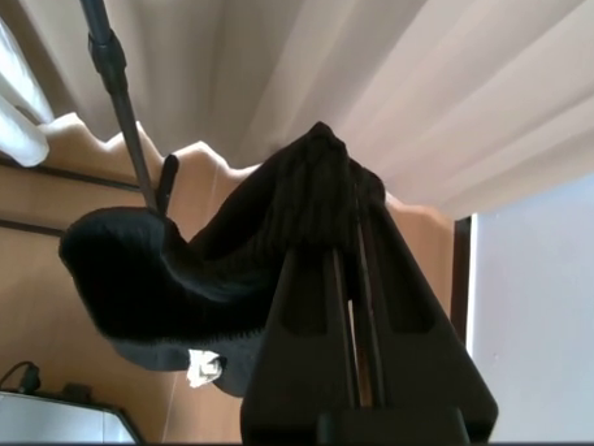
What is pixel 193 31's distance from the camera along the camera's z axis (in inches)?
30.15

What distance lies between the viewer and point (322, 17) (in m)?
0.65

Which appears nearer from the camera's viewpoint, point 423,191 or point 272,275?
point 272,275

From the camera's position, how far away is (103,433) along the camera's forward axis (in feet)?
2.74

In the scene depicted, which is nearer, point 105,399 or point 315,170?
point 315,170

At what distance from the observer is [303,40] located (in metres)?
0.70

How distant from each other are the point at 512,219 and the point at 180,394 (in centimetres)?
105.5

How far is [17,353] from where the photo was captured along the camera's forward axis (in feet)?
3.44

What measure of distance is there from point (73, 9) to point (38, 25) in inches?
2.52

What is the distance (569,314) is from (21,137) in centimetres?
121.6

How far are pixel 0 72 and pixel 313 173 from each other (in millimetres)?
765

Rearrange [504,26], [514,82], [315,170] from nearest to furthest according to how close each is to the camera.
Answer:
[315,170] → [504,26] → [514,82]

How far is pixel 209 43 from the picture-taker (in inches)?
32.35

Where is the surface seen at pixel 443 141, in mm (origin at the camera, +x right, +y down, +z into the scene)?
(350, -196, 988)

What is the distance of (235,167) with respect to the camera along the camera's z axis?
4.035 ft

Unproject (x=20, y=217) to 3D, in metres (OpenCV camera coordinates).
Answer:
(-0.721, -0.014, 1.106)

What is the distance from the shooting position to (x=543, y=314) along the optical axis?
1.04m

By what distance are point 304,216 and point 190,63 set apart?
2.769 ft

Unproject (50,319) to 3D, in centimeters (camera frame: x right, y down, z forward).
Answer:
(-62.9, 24.5, 108.3)

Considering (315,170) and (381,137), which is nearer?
(315,170)

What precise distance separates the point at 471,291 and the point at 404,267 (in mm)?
1341

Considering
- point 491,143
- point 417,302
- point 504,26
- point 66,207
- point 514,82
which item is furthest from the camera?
point 66,207

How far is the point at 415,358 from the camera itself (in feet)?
0.26
